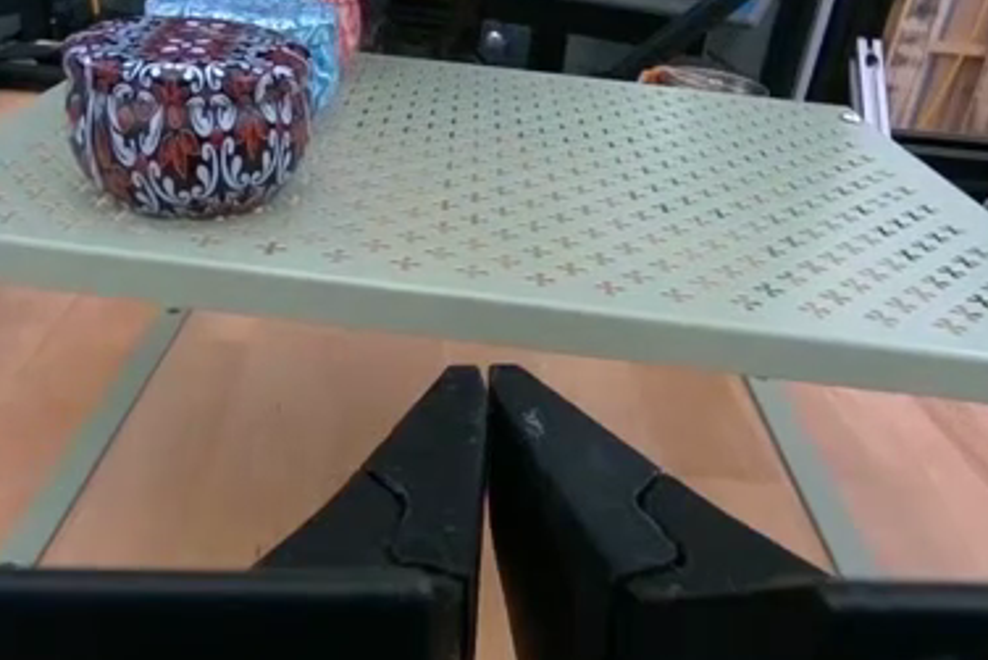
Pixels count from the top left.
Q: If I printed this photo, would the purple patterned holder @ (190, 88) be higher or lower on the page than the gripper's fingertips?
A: higher
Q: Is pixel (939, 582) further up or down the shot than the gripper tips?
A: down
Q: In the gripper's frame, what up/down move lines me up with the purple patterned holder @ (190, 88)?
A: up: 1.0 inches
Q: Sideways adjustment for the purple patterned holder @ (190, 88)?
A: left: 2.2 inches
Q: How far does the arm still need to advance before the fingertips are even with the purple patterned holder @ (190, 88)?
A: 3.4 inches
